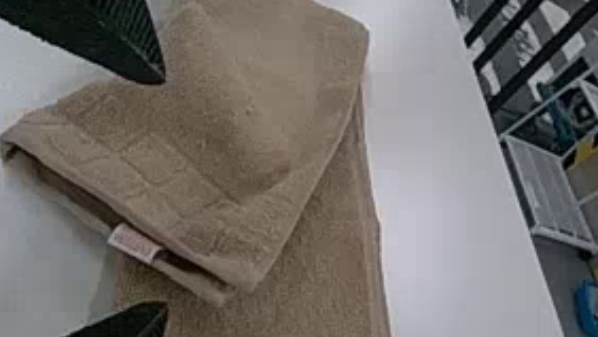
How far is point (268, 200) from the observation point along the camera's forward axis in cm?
28.7

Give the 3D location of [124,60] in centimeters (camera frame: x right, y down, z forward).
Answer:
(-6.5, -4.1, 18.3)

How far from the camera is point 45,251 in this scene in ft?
0.804

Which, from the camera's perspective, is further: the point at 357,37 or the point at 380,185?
the point at 357,37

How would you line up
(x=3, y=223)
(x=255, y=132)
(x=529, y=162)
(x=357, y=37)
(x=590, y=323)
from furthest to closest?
(x=529, y=162)
(x=590, y=323)
(x=357, y=37)
(x=255, y=132)
(x=3, y=223)

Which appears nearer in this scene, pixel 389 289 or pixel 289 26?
pixel 389 289

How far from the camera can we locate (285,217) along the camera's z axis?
277 millimetres

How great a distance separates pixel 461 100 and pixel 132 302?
1.434ft

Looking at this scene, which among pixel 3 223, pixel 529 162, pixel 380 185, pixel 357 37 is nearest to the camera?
pixel 3 223

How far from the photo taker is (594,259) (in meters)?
1.908

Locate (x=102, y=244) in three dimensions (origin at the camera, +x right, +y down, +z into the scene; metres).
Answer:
(-0.105, 0.042, 0.259)

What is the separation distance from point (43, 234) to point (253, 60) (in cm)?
20.7

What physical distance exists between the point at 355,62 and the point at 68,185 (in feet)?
0.846

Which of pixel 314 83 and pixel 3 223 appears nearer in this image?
pixel 3 223

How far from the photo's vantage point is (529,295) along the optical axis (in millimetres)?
382

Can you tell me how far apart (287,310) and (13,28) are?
0.257 metres

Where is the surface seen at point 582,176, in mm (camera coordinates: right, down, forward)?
(1380, 39, 2109)

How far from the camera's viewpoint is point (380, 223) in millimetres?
360

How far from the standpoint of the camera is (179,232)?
25.4cm

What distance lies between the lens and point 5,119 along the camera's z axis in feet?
0.922

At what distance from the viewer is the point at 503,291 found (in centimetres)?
37.2

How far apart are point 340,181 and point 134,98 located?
0.499 feet

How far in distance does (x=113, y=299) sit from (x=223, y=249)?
0.198ft
